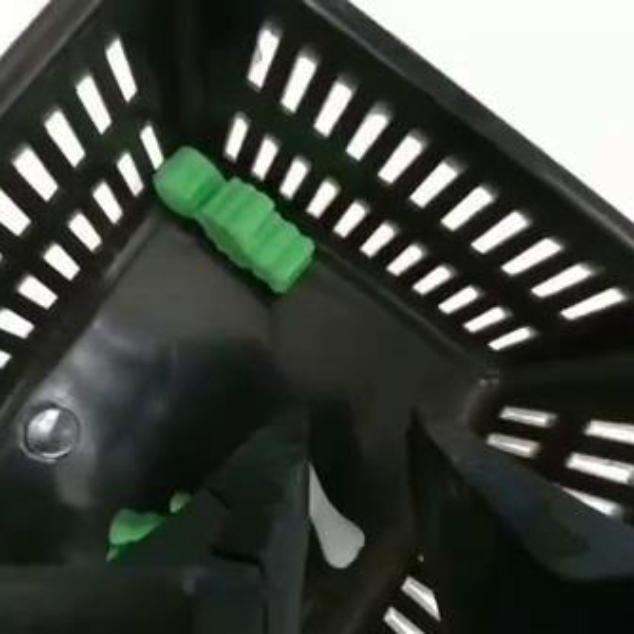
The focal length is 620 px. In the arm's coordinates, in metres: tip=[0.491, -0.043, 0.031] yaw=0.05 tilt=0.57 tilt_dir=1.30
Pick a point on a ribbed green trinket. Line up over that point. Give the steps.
Ribbed green trinket: pixel (236, 221)
Spot straight below the gripper: (342, 441)
Error right in the picture ≈ -0.024 m
Error up in the picture ≈ 0.042 m
Picture right, in the arm's axes = (cos(yaw), sin(yaw)) = (cos(0.05), sin(0.05)) = (0.999, 0.050)
Picture up, in the arm's axes = (-sin(yaw), cos(yaw)) = (-0.050, 0.999)
Move = error right · picture right + error up · picture up = -0.024 · (0.999, 0.050) + 0.042 · (-0.050, 0.999) = (-0.026, 0.041) m
New position = tip + move = (0.491, -0.043) + (-0.026, 0.041) = (0.465, -0.002) m
Distance to move = √((-0.026)² + 0.041²) = 0.049 m
Lined up before the move (within 0.02 m)? 0.049 ≥ 0.02, so no
